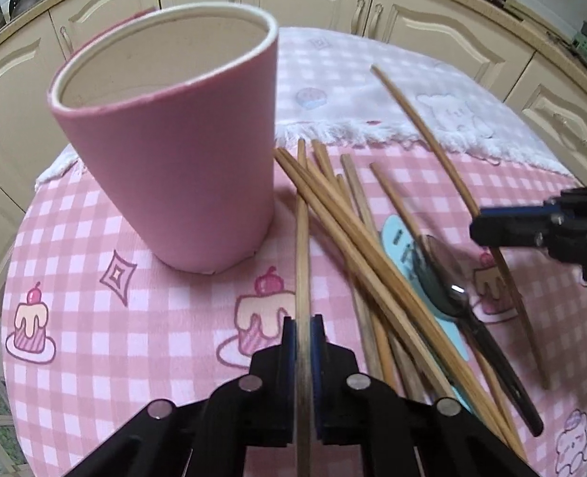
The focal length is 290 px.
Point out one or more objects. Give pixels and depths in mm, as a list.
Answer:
- pale blue utensil (397, 243): 164 mm
- dark spoon (463, 310): 137 mm
- tall pink cup (170, 144): 72 mm

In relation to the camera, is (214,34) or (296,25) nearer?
(214,34)

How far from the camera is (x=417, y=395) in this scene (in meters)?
0.120

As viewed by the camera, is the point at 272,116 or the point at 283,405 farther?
the point at 272,116

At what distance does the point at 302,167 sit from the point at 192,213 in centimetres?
8.6

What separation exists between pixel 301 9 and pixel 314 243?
2.637 feet

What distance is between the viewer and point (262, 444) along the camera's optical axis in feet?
0.208

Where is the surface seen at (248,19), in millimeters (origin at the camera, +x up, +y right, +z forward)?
(85, -18, 89)

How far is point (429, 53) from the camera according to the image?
1.863ft

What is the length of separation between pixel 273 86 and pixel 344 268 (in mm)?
103

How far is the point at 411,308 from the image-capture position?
0.131m

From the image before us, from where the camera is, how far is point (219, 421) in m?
0.059

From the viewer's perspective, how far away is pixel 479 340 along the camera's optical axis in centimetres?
13.4

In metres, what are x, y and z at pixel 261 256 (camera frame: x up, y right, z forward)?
(-0.010, -0.017, 0.158)

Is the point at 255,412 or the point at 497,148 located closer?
the point at 255,412

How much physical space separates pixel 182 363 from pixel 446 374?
13.5 cm

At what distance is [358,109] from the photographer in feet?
0.717

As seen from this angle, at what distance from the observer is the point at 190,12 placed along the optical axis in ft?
0.296
